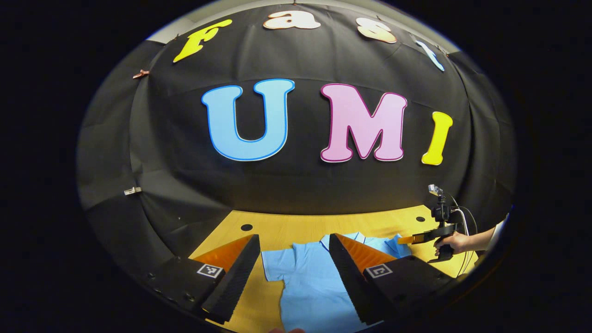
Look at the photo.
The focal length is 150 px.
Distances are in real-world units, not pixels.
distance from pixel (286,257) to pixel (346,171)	410 millimeters
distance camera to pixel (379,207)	628 millimeters
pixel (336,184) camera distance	570 millimeters
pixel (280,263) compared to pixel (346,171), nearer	pixel (280,263)
